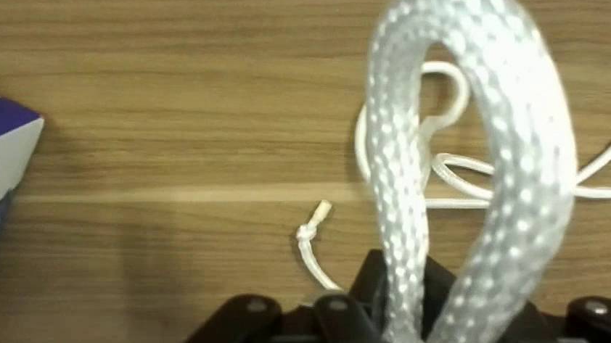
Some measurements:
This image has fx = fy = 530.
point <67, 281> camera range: 331 mm
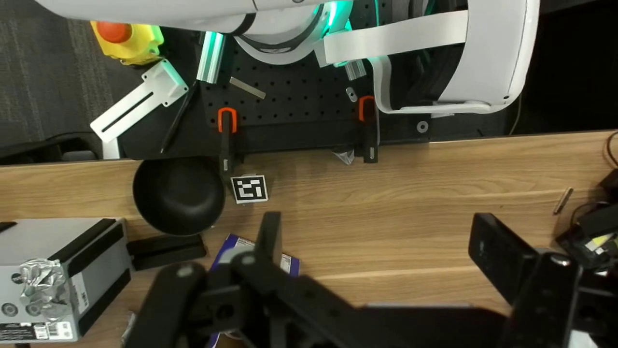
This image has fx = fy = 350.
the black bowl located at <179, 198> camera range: 729 mm
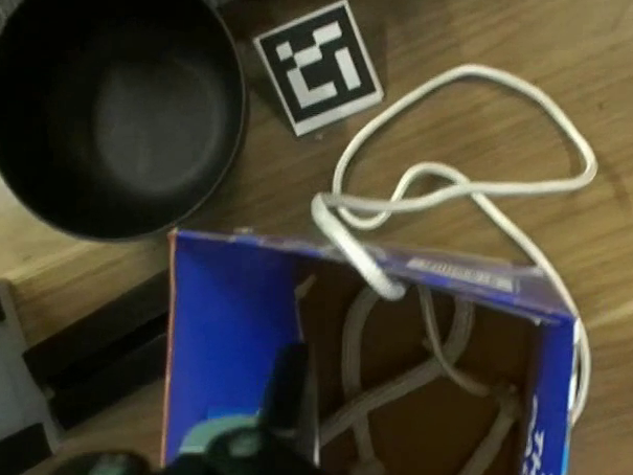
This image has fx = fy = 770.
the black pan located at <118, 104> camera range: 554 mm
